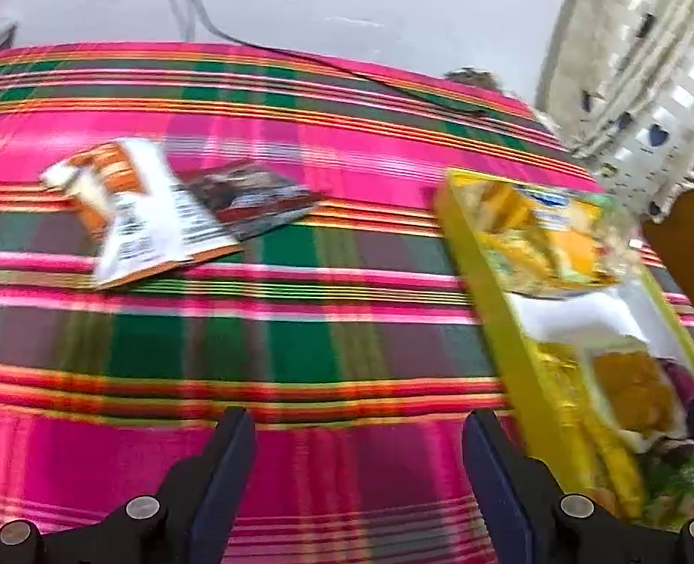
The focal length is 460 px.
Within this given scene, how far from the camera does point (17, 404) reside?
6.21 inches

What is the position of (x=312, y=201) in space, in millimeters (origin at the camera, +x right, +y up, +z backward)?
(-20, 47, -265)

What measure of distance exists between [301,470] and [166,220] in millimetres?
134

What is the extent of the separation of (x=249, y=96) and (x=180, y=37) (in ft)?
1.30

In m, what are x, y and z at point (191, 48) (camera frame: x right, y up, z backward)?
(-0.185, 0.280, -0.473)

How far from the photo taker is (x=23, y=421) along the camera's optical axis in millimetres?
153

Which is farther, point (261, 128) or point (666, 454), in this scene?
point (261, 128)

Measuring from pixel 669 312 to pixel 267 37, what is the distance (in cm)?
70.4

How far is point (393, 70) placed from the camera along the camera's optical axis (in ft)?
1.82

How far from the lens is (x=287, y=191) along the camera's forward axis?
0.25 meters

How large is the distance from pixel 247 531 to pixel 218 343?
3.51 inches

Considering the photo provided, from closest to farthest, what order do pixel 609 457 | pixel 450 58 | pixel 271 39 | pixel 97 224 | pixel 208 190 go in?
1. pixel 609 457
2. pixel 97 224
3. pixel 208 190
4. pixel 271 39
5. pixel 450 58

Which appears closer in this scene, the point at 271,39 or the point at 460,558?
the point at 460,558

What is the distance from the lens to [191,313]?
0.22 meters

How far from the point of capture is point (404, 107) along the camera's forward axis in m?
0.47

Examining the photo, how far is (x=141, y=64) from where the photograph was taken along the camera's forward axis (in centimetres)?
41.9

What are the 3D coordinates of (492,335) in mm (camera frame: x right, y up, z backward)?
(80, -29, -242)

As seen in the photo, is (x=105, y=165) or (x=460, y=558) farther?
(x=105, y=165)

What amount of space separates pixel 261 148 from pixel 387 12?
1.675ft

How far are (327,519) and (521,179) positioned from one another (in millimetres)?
364

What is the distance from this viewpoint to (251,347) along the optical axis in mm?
212

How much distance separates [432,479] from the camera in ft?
0.61

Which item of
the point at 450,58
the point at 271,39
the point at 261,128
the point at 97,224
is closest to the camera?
the point at 97,224
